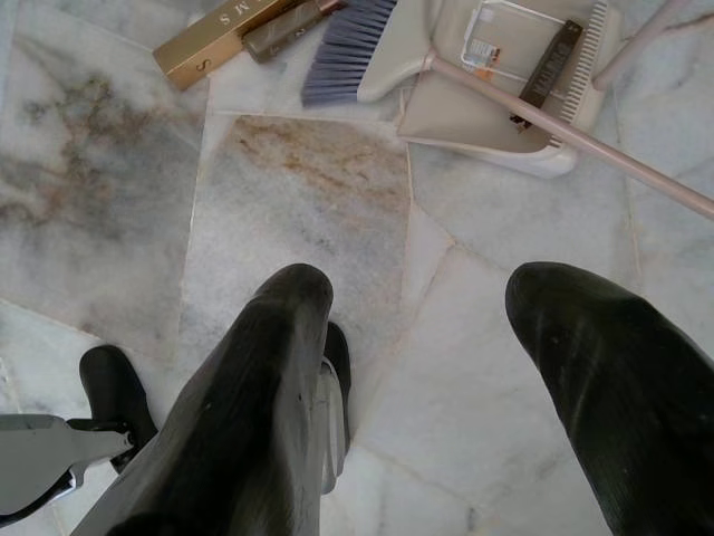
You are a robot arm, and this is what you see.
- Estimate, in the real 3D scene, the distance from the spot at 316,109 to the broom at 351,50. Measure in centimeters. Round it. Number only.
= 10
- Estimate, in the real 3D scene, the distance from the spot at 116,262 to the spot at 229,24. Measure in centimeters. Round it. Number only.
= 39
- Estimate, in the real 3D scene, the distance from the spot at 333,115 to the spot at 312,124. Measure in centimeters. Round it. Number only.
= 3
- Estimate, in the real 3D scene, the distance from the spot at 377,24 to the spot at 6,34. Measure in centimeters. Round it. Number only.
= 56
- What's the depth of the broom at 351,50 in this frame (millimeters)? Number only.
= 662
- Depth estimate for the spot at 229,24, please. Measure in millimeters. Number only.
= 648
